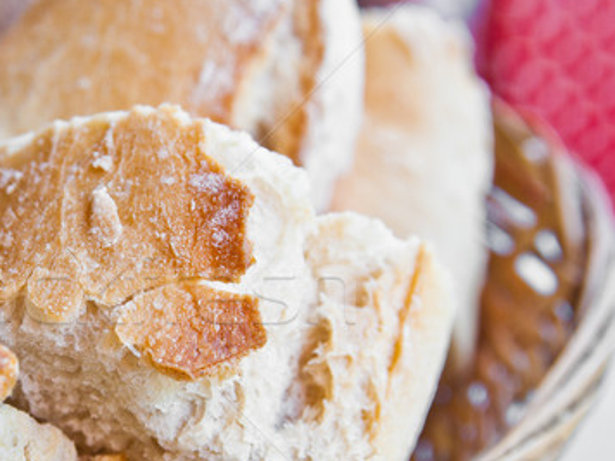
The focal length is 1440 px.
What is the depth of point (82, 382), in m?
0.21
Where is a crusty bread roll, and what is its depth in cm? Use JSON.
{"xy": [196, 330], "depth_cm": 19.8}
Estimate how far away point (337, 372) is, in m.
0.21
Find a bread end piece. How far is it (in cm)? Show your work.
Pixel: (425, 151)
Edge pixels: (405, 6), (463, 368)
Apparent span = sqrt((463 - 405)**2 + (368 - 6)**2) = 367 px
True span ~ 7.8 cm
Distance = focal length * true span / apparent span = 1440 * 7.8 / 367 = 30.6 cm
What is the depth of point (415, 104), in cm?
30.8
